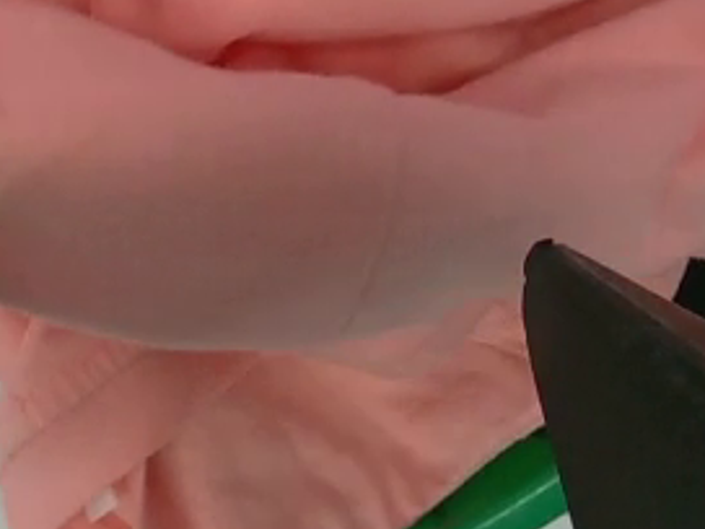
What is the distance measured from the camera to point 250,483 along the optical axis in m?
0.242

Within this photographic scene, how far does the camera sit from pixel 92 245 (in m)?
0.145

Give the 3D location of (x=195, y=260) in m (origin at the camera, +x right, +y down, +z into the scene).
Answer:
(-0.023, -0.001, 0.150)

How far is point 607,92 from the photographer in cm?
17.3

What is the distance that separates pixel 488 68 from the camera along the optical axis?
0.603ft

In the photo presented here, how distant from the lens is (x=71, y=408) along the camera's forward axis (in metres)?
0.223

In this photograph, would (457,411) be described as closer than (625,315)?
No

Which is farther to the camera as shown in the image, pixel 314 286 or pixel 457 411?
pixel 457 411

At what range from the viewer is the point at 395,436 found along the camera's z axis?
10.12 inches

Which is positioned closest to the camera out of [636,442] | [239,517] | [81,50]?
[636,442]

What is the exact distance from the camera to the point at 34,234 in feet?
0.467

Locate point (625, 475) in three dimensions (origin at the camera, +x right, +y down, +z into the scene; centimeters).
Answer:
(3.0, 2.3, 11.9)

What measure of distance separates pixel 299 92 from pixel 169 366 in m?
0.102

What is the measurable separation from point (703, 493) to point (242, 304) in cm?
7.7

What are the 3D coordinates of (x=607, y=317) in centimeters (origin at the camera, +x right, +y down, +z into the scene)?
(2.9, 0.6, 12.3)

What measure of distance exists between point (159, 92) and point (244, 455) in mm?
125

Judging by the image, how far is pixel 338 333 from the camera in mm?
169

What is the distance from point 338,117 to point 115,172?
3.3 cm

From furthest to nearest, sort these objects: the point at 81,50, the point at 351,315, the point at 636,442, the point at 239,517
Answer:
the point at 239,517 > the point at 351,315 > the point at 81,50 > the point at 636,442

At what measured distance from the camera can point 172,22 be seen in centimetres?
16.5

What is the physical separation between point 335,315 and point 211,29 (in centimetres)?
5.1

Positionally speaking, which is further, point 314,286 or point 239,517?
point 239,517

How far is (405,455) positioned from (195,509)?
54 mm
